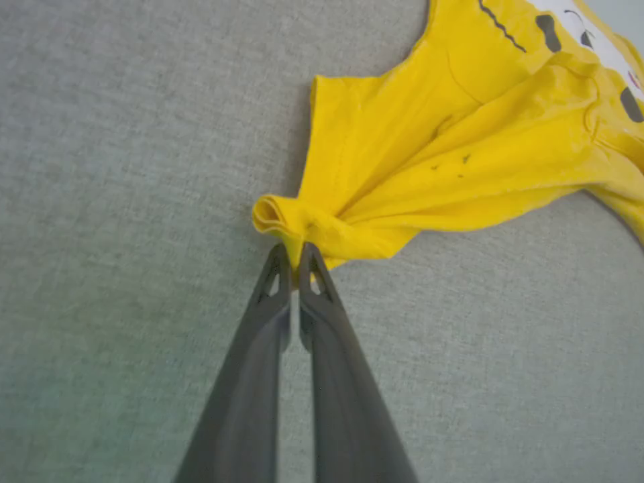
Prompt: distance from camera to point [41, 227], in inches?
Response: 3.4

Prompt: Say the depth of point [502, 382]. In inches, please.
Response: 6.8

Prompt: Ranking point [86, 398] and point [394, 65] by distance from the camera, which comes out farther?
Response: point [394, 65]

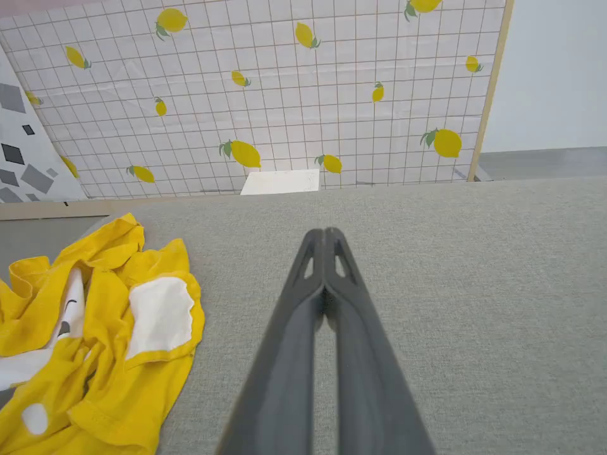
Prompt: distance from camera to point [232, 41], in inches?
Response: 29.1

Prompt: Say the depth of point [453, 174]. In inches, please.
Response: 36.5

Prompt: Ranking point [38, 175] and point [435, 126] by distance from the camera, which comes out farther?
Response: point [38, 175]

